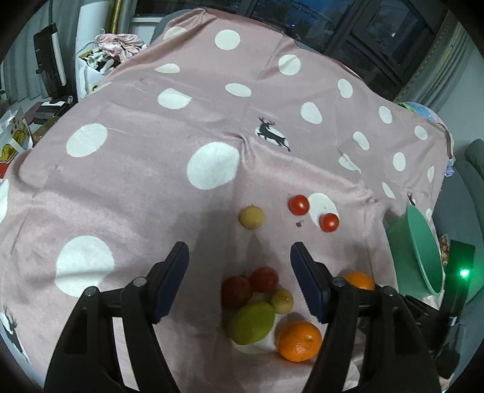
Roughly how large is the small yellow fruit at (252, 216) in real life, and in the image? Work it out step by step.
Physical size ~ 2.7 cm
Opposite edges: (241, 223), (262, 211)
Apparent size = sqrt((262 - 241)**2 + (223 - 211)**2) = 24 px
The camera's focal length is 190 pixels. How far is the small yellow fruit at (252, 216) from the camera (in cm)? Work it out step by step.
Depth = focal length * physical size / apparent size = 190 * 2.7 / 24 = 21.4 cm
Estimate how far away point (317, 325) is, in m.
0.162
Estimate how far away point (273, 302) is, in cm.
15.0
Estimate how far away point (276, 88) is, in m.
0.434
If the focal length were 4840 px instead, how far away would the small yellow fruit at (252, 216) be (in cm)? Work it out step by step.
Depth = focal length * physical size / apparent size = 4840 * 2.7 / 24 = 544.5 cm
